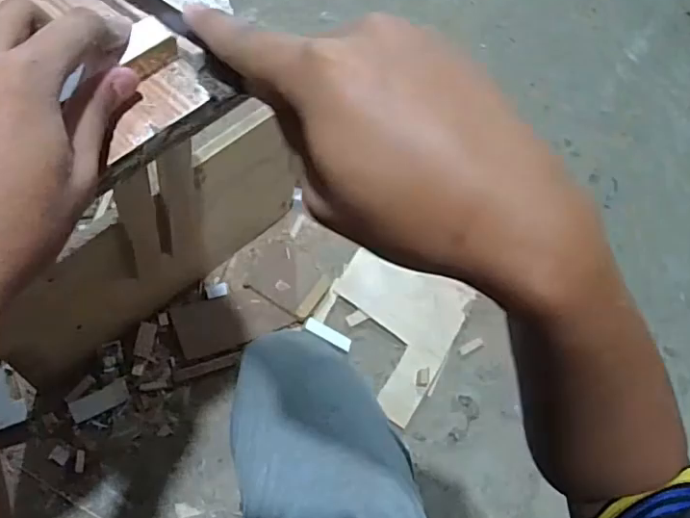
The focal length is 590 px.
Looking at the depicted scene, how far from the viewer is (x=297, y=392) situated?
0.63 m

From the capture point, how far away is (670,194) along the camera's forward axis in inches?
56.76

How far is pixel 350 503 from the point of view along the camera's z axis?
1.843ft

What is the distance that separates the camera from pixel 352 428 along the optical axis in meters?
0.62

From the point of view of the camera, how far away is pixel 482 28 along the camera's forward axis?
5.009ft

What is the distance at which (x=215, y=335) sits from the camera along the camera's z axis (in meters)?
0.96

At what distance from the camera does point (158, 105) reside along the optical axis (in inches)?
9.73

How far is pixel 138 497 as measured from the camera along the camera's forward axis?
84.1 cm

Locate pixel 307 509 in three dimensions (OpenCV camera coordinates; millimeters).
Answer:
(-29, 252, 565)

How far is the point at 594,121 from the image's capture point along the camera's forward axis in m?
1.47

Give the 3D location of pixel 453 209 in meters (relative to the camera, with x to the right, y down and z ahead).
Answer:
(0.033, -0.015, 0.174)
